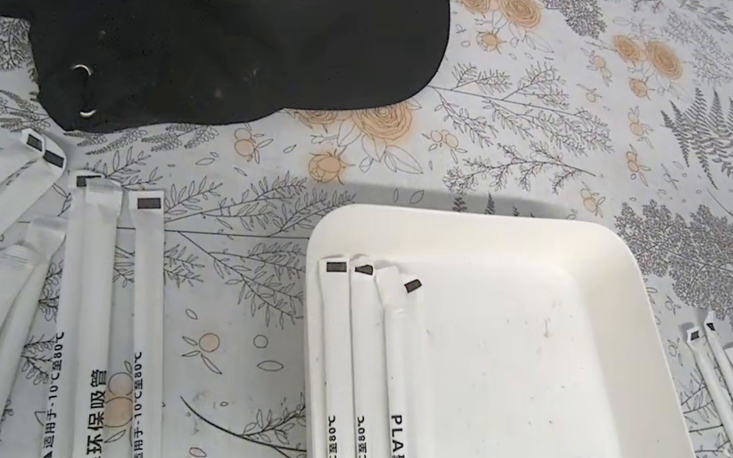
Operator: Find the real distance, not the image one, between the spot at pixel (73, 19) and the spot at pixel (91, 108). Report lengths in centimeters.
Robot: about 3.7 cm
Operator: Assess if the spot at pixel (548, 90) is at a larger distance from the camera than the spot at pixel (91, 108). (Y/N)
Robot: Y
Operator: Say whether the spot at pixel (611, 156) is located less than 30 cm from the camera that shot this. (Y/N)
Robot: N
